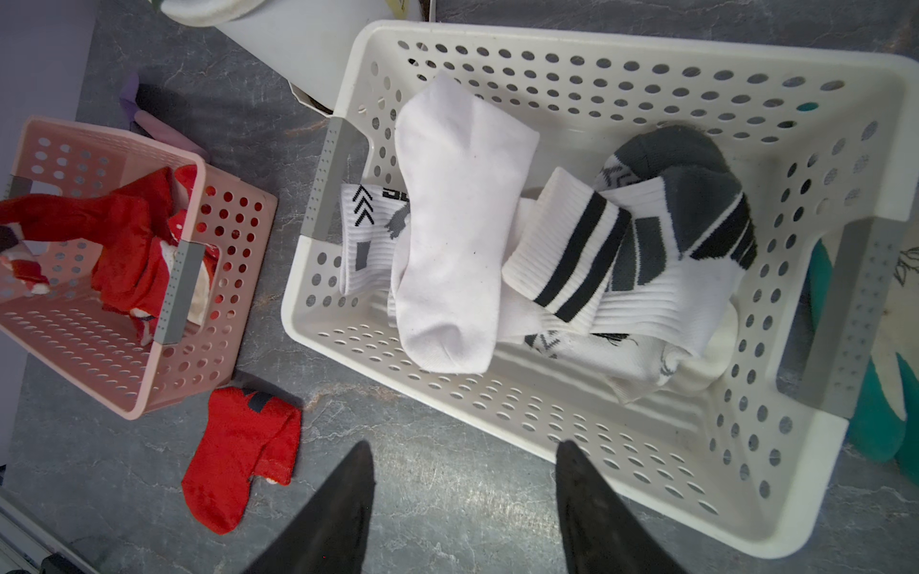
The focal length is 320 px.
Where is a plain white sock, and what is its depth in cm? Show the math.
Pixel: (456, 223)
Edges: (417, 364), (475, 96)
Span in pixels = sqrt((475 - 417)^2 + (364 - 96)^2) = 274 px
Real span ≈ 16.1 cm
Distance from the camera = focal length * real span / span in pixels = 320 * 16.1 / 274 = 18.8 cm
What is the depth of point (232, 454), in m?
0.311
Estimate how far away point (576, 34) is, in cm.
17.5
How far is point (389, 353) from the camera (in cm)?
22.9
